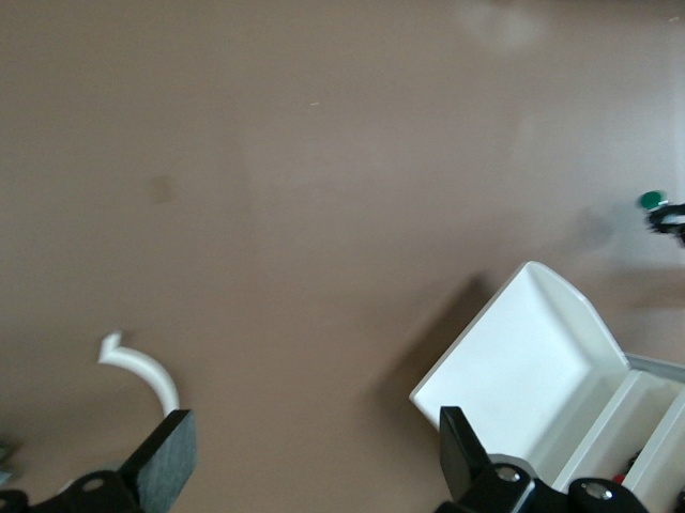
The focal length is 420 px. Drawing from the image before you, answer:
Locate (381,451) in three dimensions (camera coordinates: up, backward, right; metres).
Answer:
(-0.273, -0.592, 0.051)

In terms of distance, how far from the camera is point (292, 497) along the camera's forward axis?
21.44 inches

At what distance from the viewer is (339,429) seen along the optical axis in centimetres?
56.6

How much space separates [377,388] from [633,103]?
0.703m

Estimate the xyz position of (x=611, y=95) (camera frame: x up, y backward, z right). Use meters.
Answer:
(0.298, -0.739, 0.478)

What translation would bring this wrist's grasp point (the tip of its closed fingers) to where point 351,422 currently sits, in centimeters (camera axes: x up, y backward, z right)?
(-16.1, -40.8, 1.8)

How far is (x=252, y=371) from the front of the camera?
1.695 feet

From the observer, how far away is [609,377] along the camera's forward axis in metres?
0.610

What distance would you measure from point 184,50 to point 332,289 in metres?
0.334

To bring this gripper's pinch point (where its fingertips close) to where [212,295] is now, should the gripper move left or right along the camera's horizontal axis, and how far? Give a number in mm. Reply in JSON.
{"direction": "left", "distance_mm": 149}

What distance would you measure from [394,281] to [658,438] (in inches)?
14.49

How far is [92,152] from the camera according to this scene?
0.440 meters

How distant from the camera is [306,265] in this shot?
537 mm

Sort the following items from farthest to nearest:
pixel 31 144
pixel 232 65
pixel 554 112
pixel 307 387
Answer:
pixel 554 112 → pixel 307 387 → pixel 232 65 → pixel 31 144

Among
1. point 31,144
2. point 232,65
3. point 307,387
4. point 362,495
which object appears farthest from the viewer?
point 362,495

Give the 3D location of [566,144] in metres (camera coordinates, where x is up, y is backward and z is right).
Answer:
(0.199, -0.702, 0.376)

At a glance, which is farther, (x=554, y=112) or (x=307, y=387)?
(x=554, y=112)

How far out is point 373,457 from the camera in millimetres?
587

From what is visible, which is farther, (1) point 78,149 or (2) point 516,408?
(2) point 516,408

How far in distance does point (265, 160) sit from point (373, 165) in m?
0.146

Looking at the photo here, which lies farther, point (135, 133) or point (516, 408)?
point (516, 408)

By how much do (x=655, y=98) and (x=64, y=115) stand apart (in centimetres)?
96.8

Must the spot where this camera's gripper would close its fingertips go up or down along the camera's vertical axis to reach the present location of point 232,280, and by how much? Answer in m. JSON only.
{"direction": "up", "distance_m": 0.039}

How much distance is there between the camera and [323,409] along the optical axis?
0.556 m

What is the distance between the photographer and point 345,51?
1.780 ft

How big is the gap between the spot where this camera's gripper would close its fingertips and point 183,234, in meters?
0.373

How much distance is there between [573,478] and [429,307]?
0.920ft
